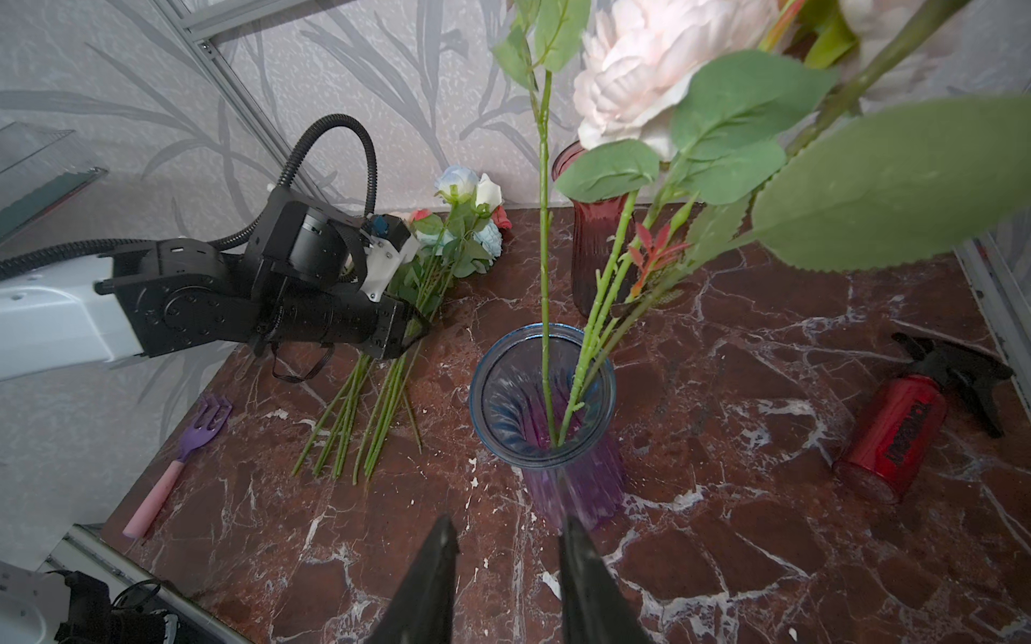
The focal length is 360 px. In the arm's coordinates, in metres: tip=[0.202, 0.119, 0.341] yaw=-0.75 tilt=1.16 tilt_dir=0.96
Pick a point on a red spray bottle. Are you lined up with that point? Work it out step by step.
Red spray bottle: at (900, 419)
Going straight down, the gripper lands at: (601, 602)
Error right in the image ≈ 0.289 m
Error up in the image ≈ 0.117 m
Image right, in the arm's axes = (cos(yaw), sin(yaw)) = (cos(-0.75), sin(-0.75)) = (0.732, -0.682)
Image up, in the arm's axes = (-sin(yaw), cos(yaw)) = (0.682, 0.732)
Move = error right * image right + error up * image up = 0.289 * (0.732, -0.682) + 0.117 * (0.682, 0.732) = (0.291, -0.111) m
New position = tip + move = (0.202, 0.119) + (0.291, -0.111) = (0.493, 0.008) m
Length of the move = sqrt(0.291^2 + (-0.111)^2) = 0.311 m
Lined up (within 0.02 m)? 0.311 >= 0.02, so no
